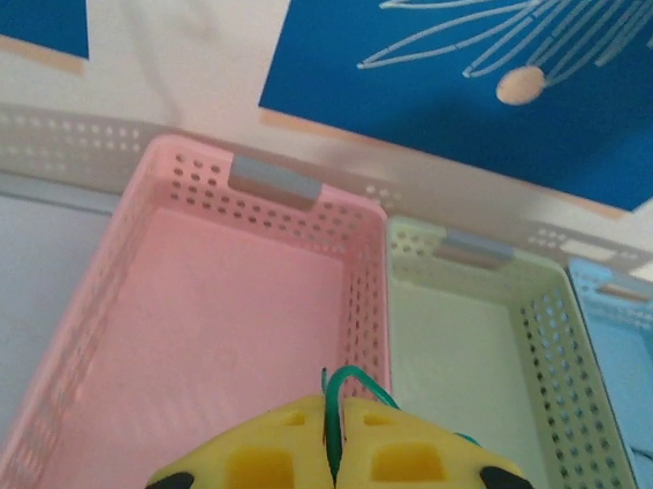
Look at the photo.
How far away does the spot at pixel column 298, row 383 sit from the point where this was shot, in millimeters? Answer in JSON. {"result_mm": 372}
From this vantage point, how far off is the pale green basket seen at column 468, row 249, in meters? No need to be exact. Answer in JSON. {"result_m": 0.43}
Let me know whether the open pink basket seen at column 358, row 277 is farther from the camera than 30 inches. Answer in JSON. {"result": false}
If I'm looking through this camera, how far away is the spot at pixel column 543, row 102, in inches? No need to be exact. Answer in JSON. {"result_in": 14}
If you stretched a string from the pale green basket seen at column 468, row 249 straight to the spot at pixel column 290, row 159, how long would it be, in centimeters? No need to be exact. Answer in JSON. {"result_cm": 19}
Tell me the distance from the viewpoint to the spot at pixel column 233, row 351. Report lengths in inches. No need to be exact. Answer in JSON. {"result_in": 14}
